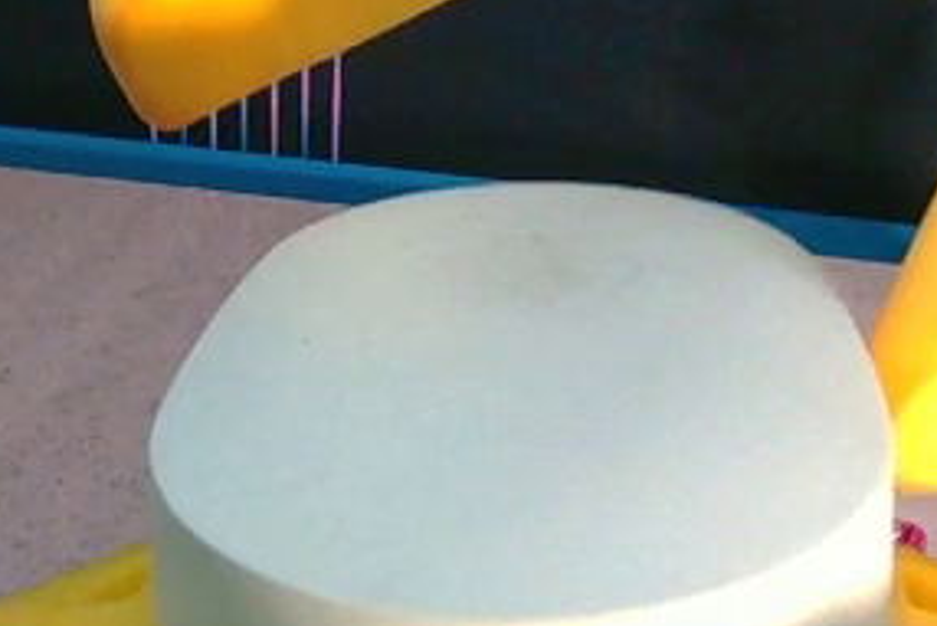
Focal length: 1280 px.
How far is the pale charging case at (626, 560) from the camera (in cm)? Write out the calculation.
Actual size ~ 3.5 cm
Opposite edges: (155, 560), (889, 560)
Size in the image = 889 - 155 = 734 px
Depth = focal length * actual size / size in the image = 1280 * 3.5 / 734 = 6.1 cm
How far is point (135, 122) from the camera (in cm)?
75.7
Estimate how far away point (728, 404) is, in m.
0.068
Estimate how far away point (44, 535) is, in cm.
41.1
